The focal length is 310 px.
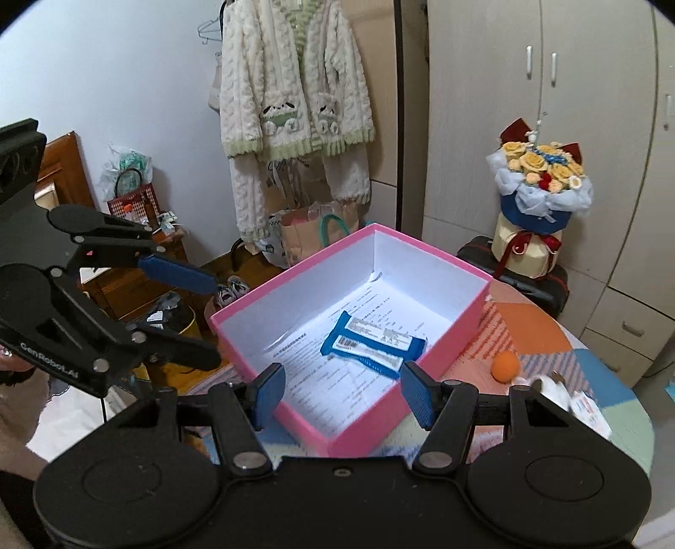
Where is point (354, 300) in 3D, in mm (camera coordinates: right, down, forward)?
(21, 3, 503)

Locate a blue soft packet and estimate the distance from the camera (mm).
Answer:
[373,343], 405 mm

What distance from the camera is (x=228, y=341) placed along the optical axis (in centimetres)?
30.9

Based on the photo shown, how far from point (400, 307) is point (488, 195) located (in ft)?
2.121

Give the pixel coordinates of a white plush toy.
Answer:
(552, 388)

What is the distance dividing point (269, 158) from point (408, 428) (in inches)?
36.08

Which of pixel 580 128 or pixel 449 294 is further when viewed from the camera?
pixel 580 128

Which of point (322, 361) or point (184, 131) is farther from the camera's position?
point (184, 131)

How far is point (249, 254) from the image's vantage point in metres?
1.837

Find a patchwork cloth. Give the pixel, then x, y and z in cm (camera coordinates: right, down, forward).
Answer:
(590, 371), at (39.1, 11.5, 36.9)

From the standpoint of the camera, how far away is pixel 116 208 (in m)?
1.046

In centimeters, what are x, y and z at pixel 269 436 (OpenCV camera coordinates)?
(-8.4, 16.2, 33.8)

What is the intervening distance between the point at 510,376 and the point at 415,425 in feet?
0.463

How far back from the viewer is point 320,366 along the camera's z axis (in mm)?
408

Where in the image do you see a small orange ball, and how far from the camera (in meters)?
(505, 367), 0.361 meters

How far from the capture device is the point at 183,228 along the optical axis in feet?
4.730

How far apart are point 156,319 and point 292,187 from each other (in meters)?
0.954

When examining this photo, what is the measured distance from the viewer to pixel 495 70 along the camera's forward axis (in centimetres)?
63.4

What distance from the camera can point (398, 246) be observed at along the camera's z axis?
0.461 meters

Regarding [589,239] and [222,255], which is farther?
[222,255]

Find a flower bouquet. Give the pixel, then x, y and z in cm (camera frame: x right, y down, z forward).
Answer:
[540, 190], at (42.5, -22.9, 54.5)

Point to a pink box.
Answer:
(443, 351)

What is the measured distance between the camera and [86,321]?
0.358 feet
